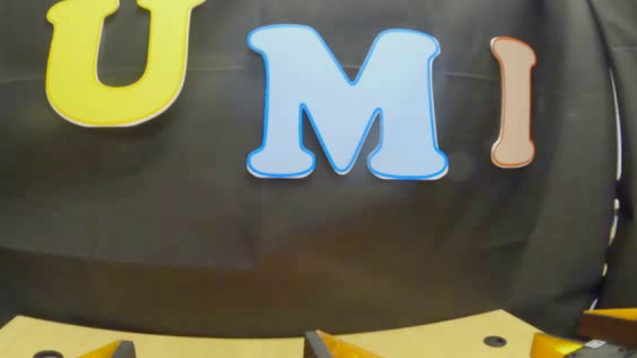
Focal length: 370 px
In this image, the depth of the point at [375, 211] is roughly 74.9 cm.
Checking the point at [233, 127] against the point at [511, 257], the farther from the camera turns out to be the point at [511, 257].
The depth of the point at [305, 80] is 69.9 cm.
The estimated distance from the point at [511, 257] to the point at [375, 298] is 40.0 cm.
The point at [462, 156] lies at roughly 77.3 cm from the camera.
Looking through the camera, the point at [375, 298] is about 76.8 cm away.
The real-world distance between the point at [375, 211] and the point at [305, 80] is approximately 32.9 cm.
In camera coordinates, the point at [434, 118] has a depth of 75.2 cm.
